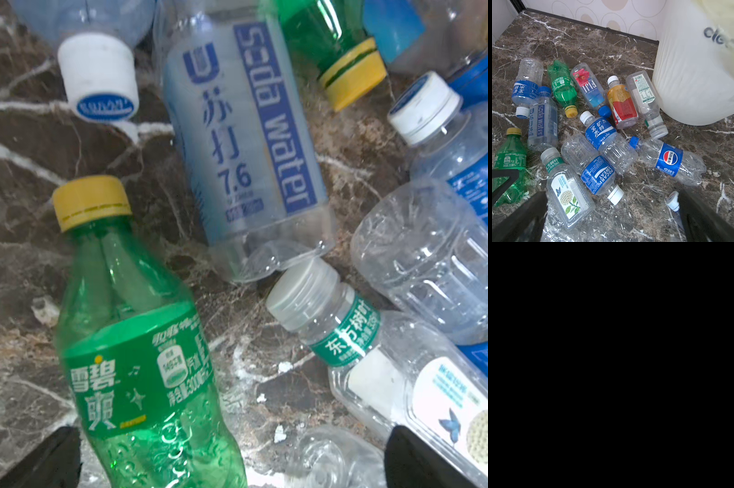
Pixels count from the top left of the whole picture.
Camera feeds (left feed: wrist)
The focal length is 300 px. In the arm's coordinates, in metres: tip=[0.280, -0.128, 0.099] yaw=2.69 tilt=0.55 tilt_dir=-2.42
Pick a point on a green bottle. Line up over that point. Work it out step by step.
Green bottle: pixel (138, 359)
Where the gripper would land: (208, 404)
Gap right in the image ≈ -0.028 m
Gap up in the image ≈ 0.022 m
Image right, in the arm's axes = (cos(yaw), sin(yaw)) = (cos(2.69), sin(2.69)) = (-0.900, 0.436)
Image up, in the arm's axes = (-sin(yaw), cos(yaw)) = (-0.436, -0.900)
Move = gap right × image right + gap up × image up = -0.028 × (-0.900, 0.436) + 0.022 × (-0.436, -0.900) = (0.016, -0.032) m
Goal = tip + move = (0.280, -0.128) + (0.016, -0.032) = (0.296, -0.160) m
Distance to move = √(0.016² + (-0.032)²) = 0.036 m
Lined up before moving (within 0.02 m)? 0.036 ≥ 0.02, so no
